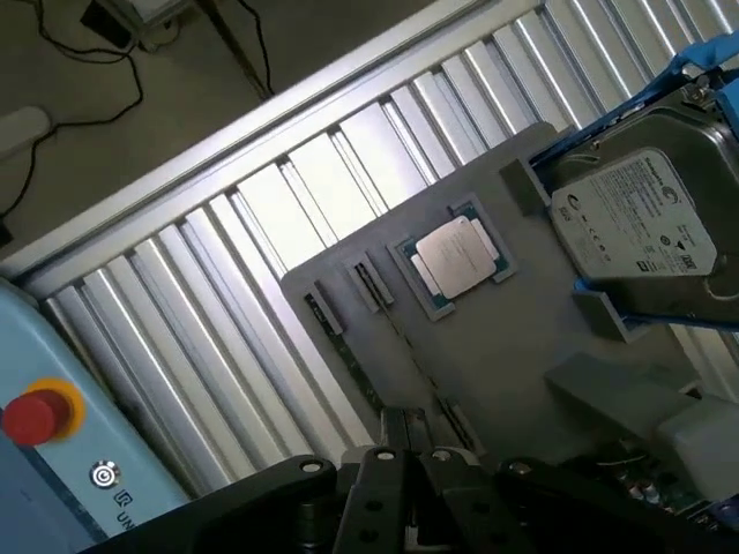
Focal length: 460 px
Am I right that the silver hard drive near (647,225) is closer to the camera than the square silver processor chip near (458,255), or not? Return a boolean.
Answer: True
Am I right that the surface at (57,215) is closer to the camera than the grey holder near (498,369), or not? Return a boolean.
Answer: False
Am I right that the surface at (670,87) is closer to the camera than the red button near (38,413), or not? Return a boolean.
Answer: True
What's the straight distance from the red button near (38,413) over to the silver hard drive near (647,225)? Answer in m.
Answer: 0.322 meters.
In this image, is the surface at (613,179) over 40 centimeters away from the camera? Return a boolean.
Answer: False
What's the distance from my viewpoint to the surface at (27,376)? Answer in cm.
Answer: 25.9 centimeters.
